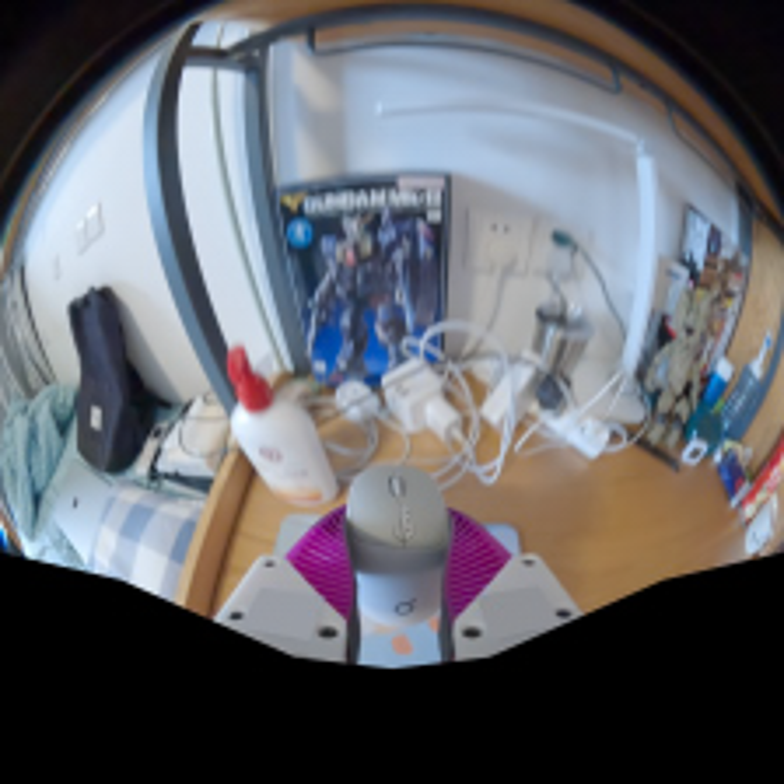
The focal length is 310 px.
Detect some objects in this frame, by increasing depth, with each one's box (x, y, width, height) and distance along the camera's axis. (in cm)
- white bottle: [228, 346, 112, 162], 24.5 cm
- Gundam model box: [276, 175, 172, 210], 31.7 cm
- white power adapter: [480, 364, 56, 66], 32.6 cm
- white wall socket: [466, 210, 66, 66], 35.1 cm
- metal cup: [532, 304, 63, 74], 35.2 cm
- white wall socket: [528, 217, 67, 63], 35.6 cm
- white power adapter: [382, 357, 80, 84], 36.6 cm
- white cable: [301, 396, 77, 87], 37.3 cm
- white power adapter: [336, 382, 46, 42], 42.2 cm

